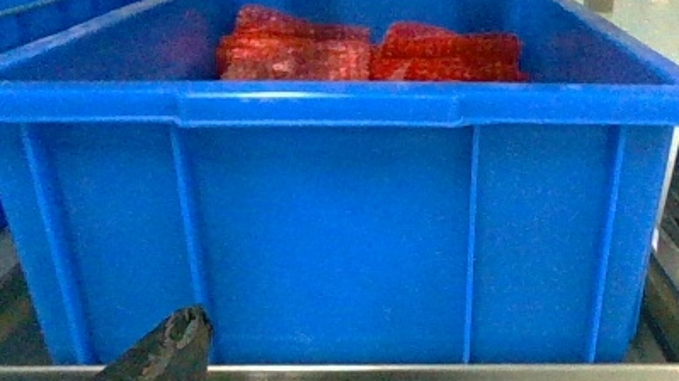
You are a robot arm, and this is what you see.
Projected onto the approach axis, the distance from the fingertips to the blue bin @ (349, 221) comes to 196 mm.
Centering the tool tip on the blue bin @ (349, 221) calls for a sideways translation of 46 mm left.
